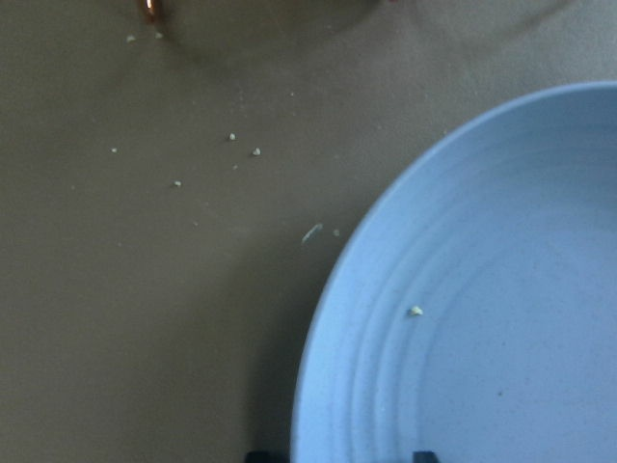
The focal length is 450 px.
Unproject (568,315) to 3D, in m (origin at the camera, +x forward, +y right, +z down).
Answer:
(0.164, 0.095, 0.030)

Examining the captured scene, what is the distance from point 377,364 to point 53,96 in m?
0.15

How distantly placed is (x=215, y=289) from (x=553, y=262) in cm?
12.4

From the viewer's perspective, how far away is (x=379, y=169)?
0.17m

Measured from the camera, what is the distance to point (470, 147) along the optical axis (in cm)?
14.5

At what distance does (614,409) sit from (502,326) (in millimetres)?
52

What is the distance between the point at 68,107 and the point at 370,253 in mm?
116

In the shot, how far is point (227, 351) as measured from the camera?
0.15 meters

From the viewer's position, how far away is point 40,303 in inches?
5.89

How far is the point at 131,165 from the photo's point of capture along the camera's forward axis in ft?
0.52

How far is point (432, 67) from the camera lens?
17.3cm

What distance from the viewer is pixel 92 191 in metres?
0.15

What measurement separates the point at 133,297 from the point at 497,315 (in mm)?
129

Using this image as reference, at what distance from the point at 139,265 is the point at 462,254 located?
11.4cm

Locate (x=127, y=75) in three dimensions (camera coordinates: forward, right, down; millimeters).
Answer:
(160, -65, -56)

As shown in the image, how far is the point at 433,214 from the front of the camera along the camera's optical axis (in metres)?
0.15

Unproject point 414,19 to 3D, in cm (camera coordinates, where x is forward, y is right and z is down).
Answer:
(17.4, 4.1, -8.3)

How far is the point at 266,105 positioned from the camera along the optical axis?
0.16 meters
